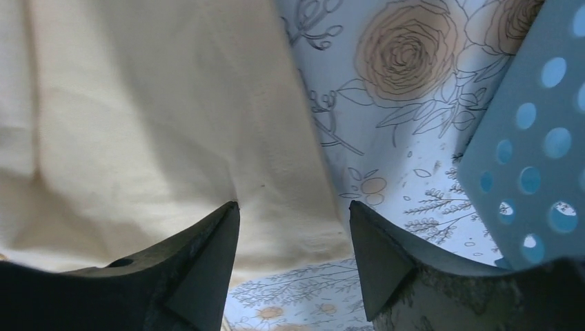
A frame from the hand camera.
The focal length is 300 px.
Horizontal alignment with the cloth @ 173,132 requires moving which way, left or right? Left.
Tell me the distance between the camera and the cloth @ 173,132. About 12.3 cm.
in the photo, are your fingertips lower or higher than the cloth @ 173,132 Lower.
